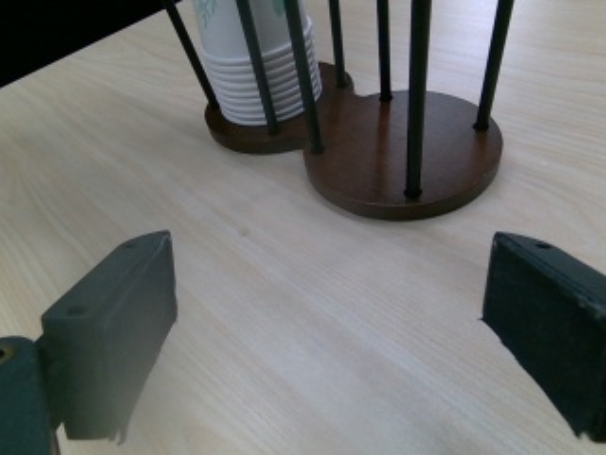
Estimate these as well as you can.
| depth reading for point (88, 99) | 14.8 inches |
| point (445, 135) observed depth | 8.9 inches |
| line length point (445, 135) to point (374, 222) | 2.7 inches |
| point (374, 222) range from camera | 8.2 inches |
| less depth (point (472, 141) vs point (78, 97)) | point (472, 141) |
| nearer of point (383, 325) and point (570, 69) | point (383, 325) |
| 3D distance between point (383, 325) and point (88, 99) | 13.7 inches |
